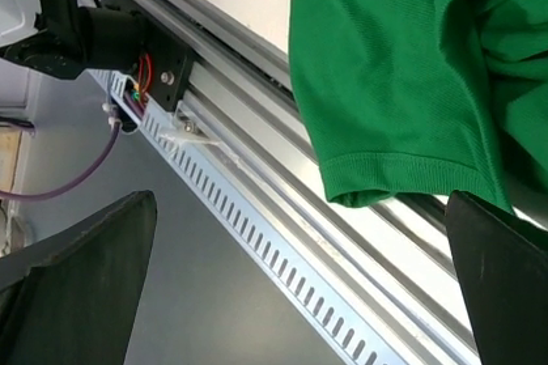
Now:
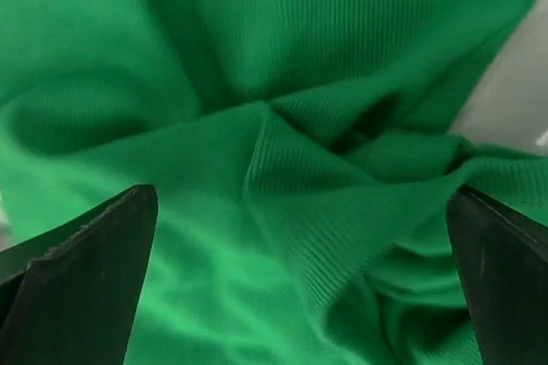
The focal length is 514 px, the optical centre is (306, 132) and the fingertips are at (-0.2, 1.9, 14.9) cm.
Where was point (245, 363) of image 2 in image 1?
[399, 145]
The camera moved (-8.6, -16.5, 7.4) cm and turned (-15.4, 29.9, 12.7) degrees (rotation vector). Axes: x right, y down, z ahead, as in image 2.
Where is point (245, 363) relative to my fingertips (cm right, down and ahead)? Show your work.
Match in image 1: (399, 145)
Lens distortion: small
With the camera's turn undone = (399, 145) rotated by (15.4, -29.9, -12.7) degrees = (105, 9)
Parallax in y = 9 − 363 = -354 px
Pixels from centre = 9 − 132 = -123 px
Depth = (focal length × move down − pixels from centre × move ahead) / parallax = (514 × (-16.5) − (-123) × 7.4) / (-354) = (-8481 − (-910.2)) / (-354) = -7570.8 / (-354) = 21.4 cm
Right of the camera = (x − centre x) × depth / focal length = (245 − 306) × 21.4 / 514 = -2.5 cm
Down from the camera = (y − centre y) × depth / focal length = (363 − 132) × 21.4 / 514 = 9.6 cm
Offset = (right, down, depth) − fingertips = (-2.5, 9.6, 21.4) − (-0.2, 1.9, 14.9) = (-2.3, 7.7, 6.5) cm
Would the fingertips close on that exact spot? no
